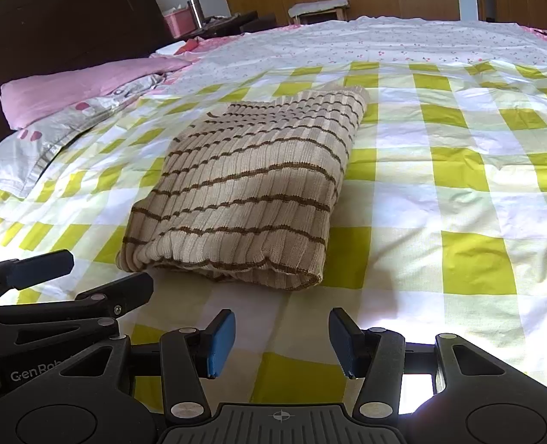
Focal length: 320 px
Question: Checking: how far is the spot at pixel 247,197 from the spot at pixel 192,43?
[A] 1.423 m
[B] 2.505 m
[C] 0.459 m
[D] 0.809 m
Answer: A

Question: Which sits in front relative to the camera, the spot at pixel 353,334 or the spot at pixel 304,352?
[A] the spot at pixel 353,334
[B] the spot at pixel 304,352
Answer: A

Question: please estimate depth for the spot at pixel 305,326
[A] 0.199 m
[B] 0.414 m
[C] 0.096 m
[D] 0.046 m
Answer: A

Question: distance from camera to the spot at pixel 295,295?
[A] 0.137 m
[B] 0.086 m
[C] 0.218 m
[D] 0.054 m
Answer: C

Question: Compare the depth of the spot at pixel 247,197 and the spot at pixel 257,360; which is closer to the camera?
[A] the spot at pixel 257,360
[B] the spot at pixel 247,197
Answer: A

